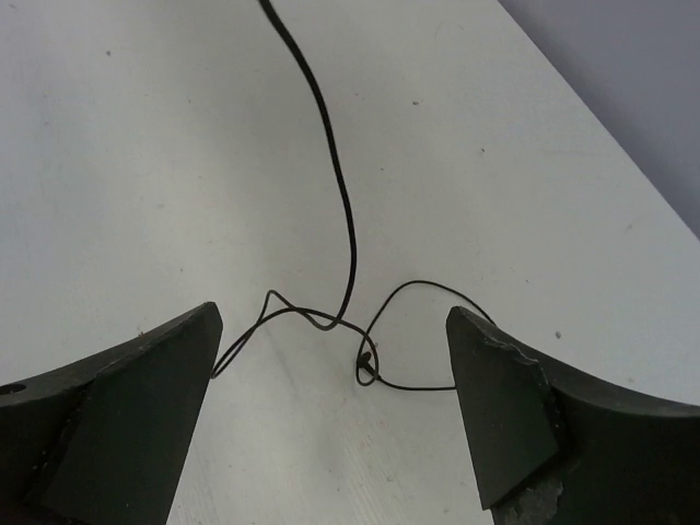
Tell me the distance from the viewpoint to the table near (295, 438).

I'd estimate 319mm.

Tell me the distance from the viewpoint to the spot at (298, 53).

I'd estimate 480mm.

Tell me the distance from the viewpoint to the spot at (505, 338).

I'd estimate 112mm.

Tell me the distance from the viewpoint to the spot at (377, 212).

I'd estimate 409mm.

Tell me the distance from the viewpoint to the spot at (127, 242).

I'd estimate 363mm.

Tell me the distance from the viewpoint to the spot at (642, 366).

I'd estimate 381mm.

